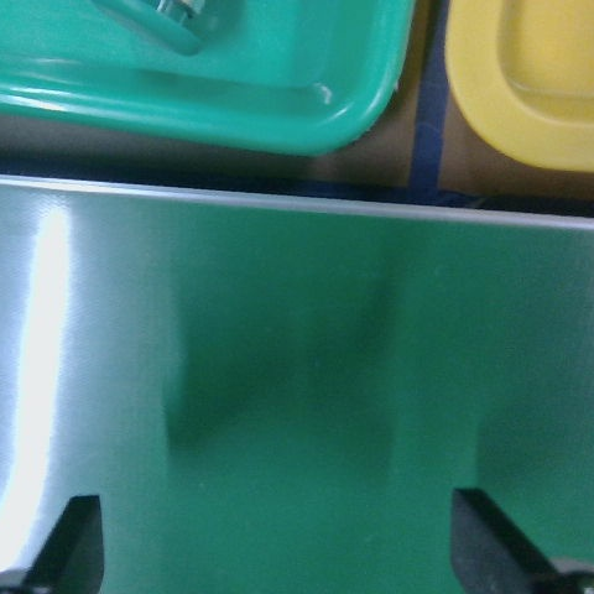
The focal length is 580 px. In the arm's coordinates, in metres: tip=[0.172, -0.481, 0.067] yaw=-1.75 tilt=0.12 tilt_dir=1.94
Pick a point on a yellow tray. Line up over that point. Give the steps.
Yellow tray: at (533, 64)
Spot straight below the gripper: (273, 496)
Error right in the picture ~ 0.085 m
Error up in the picture ~ 0.126 m
Picture right, in the arm's axes = (cos(yaw), sin(yaw)) = (cos(-1.75), sin(-1.75)) = (-0.178, -0.984)
Picture up, in the arm's axes = (-sin(yaw), cos(yaw)) = (0.984, -0.178)
Move = error right * picture right + error up * picture up = 0.085 * (-0.178, -0.984) + 0.126 * (0.984, -0.178) = (0.109, -0.106) m
New position = tip + move = (0.172, -0.481) + (0.109, -0.106) = (0.281, -0.587) m
Distance to move = sqrt(0.109**2 + (-0.106)**2) = 0.152 m
Already lined up (within 0.02 m)? 0.152 >= 0.02, so no
